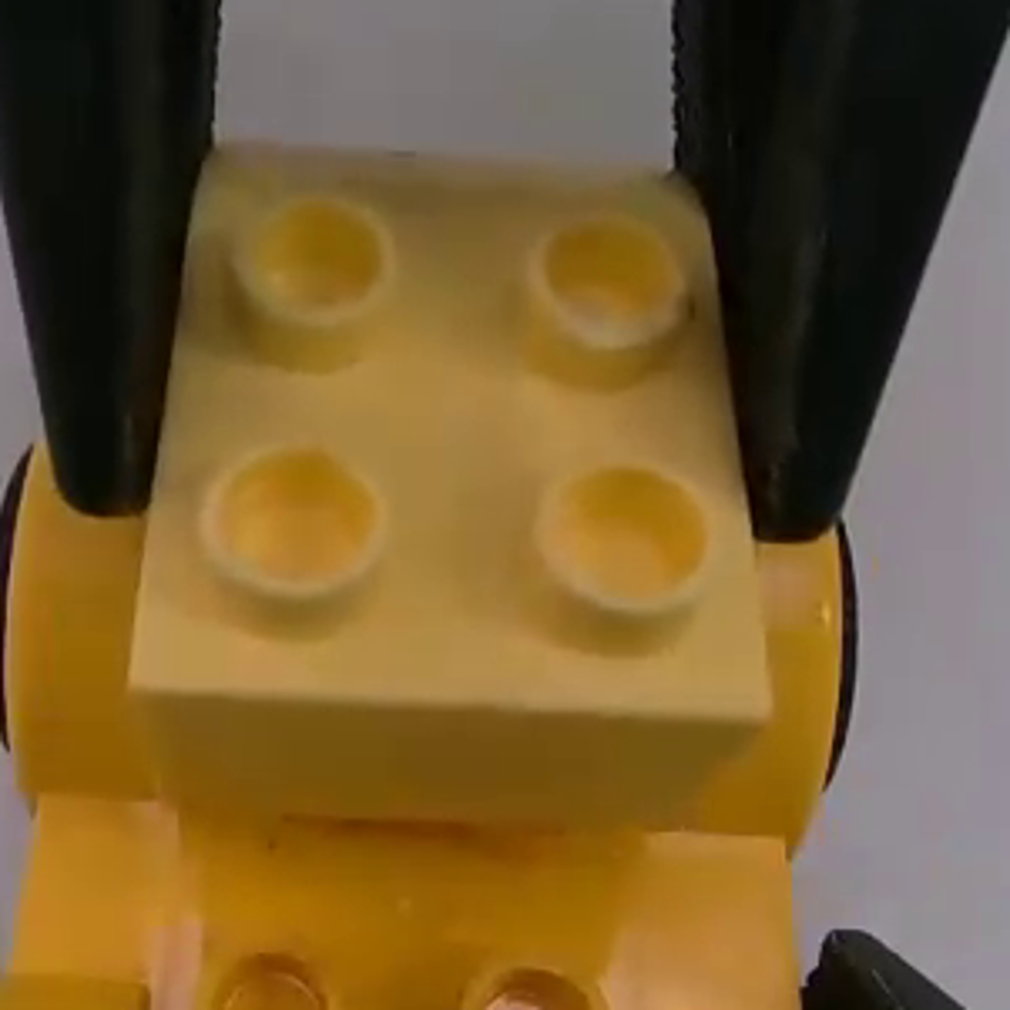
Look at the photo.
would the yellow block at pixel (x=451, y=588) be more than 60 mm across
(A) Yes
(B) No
(B)
